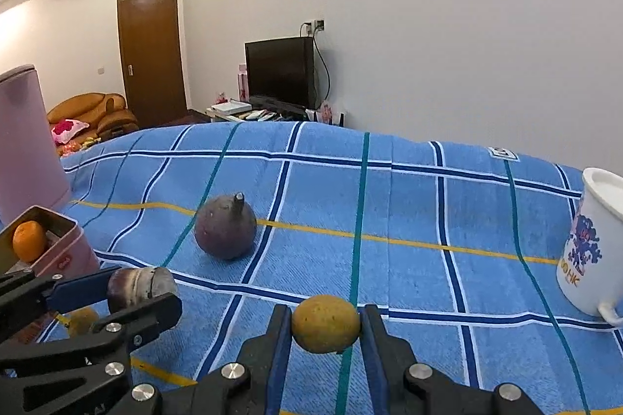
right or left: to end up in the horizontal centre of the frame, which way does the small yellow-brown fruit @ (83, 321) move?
right

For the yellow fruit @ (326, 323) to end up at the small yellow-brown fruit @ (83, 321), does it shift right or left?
left

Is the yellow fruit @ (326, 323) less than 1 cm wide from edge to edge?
no

